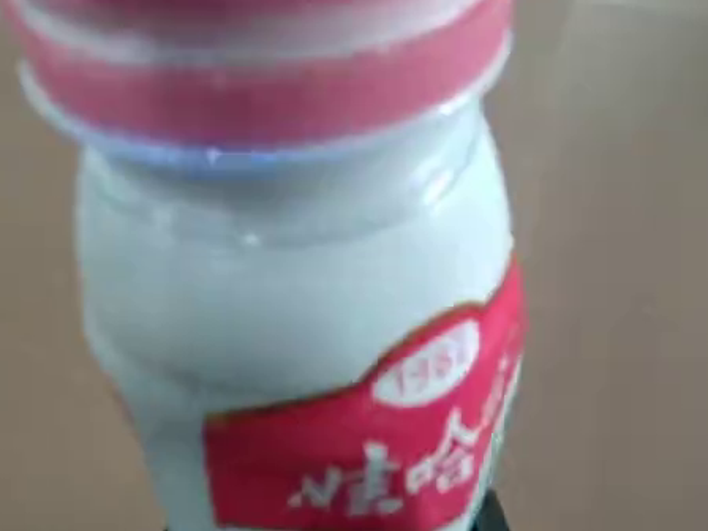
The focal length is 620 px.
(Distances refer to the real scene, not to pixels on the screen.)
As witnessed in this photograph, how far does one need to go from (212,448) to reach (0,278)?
264mm

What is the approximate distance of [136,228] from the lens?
0.059 m

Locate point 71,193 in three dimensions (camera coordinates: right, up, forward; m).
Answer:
(-0.147, 0.037, 0.329)

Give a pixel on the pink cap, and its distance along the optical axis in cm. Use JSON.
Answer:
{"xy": [250, 7], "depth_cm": 4.7}

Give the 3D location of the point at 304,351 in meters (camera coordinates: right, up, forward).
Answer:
(-0.005, -0.009, 0.060)

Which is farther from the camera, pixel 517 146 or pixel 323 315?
pixel 517 146

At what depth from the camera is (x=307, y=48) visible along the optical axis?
5.0cm

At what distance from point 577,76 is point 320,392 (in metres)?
0.377

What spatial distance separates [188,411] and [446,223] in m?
0.034

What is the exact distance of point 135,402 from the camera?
68 mm

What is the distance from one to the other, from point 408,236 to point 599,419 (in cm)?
19.2

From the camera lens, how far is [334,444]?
0.067m

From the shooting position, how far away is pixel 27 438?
0.229 m

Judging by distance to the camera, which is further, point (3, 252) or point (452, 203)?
point (3, 252)

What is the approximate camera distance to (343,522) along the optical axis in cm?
7.7

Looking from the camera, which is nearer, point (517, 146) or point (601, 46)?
point (517, 146)

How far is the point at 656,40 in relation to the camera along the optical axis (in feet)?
1.356

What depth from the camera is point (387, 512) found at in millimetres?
77
